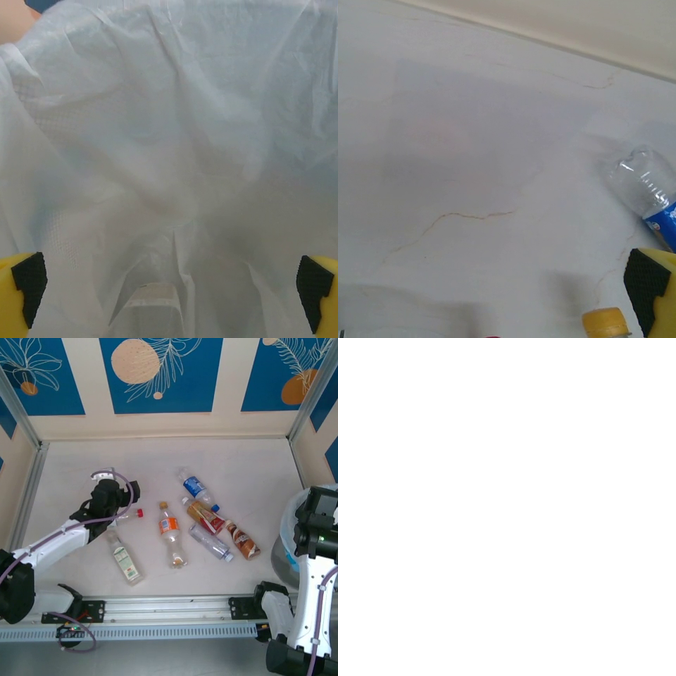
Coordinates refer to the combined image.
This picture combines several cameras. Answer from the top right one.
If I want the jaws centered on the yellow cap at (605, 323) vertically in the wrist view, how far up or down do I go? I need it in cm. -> down 13.4 centimeters
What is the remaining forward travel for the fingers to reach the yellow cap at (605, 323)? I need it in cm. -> 7.3 centimeters
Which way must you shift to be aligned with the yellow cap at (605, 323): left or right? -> right
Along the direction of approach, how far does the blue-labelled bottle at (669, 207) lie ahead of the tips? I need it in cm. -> 16.9 centimeters
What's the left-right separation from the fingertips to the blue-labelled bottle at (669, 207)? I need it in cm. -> right 18.9 centimeters
